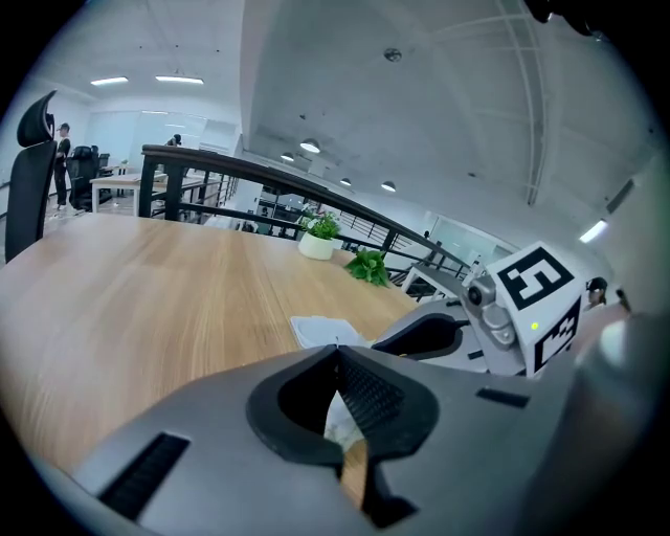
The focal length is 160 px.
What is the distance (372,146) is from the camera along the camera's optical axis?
13.192 ft

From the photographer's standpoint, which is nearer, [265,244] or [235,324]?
[235,324]

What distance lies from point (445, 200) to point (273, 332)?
606.5 cm

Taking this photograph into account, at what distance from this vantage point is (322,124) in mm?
3540

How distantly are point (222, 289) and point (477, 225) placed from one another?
250.12 inches

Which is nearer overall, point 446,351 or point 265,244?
point 446,351

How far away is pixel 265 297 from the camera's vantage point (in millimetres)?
285

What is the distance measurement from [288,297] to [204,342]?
0.17 meters

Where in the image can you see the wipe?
[339, 421]

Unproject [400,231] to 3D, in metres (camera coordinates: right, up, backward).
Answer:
(0.551, 0.304, -1.257)

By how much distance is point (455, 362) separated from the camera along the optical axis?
3.97 inches

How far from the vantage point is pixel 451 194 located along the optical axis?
4.17 metres

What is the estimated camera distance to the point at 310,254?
1.818 ft

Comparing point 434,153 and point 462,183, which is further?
point 462,183

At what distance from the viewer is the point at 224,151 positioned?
337.6 centimetres

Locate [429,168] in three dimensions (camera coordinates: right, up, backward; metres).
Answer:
(2.891, 3.058, -3.931)

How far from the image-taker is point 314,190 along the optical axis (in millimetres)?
742

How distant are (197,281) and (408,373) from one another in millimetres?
345
